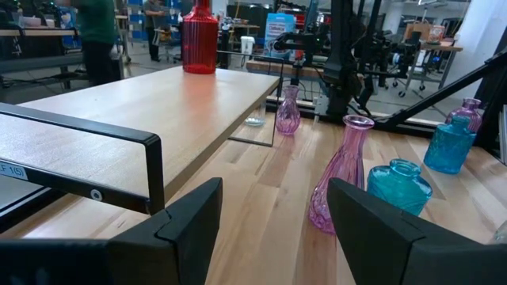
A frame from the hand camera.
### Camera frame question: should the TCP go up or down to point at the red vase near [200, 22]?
up

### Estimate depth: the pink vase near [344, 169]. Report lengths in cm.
30.0

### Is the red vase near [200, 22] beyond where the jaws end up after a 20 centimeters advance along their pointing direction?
yes

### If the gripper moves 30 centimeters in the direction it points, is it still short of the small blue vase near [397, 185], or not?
no

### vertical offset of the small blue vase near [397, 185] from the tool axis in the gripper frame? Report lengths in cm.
8.6 down

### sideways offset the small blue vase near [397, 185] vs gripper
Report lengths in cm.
15.0 right

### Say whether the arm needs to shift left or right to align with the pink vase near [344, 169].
right

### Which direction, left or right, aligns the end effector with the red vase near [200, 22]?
left

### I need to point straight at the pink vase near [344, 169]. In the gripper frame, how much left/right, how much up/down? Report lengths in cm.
9.3 right, 7.4 down

